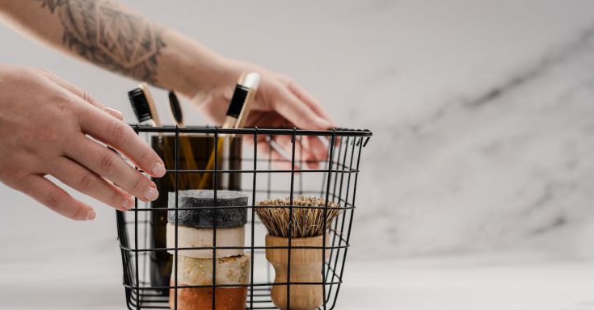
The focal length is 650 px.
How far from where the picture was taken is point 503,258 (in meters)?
1.04

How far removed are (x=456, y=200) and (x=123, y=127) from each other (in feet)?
2.28

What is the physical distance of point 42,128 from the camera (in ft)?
1.78

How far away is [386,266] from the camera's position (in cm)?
100

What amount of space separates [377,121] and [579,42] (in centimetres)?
38

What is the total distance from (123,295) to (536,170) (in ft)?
2.35

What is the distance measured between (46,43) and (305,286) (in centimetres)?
52

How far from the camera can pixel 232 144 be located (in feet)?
2.64

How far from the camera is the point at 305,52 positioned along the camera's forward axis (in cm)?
110

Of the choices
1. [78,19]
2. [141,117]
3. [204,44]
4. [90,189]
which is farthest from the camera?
[204,44]

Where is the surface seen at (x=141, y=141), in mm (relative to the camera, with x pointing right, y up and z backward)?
(-135, 11, -564)

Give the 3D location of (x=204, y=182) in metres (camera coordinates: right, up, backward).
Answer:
(-0.10, -0.03, -0.74)

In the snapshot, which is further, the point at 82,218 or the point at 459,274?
the point at 459,274

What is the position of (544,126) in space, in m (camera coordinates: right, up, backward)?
(0.42, 0.05, -1.12)

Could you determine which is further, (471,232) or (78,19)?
(471,232)

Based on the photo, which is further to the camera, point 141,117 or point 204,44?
point 204,44

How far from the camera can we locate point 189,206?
2.07 feet

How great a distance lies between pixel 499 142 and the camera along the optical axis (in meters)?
1.11

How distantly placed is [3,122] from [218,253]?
0.23 metres

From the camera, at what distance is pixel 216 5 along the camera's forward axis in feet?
3.54

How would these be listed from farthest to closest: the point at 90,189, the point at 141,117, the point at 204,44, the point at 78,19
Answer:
the point at 204,44
the point at 78,19
the point at 141,117
the point at 90,189

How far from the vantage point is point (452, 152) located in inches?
43.7

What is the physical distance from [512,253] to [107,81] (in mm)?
726
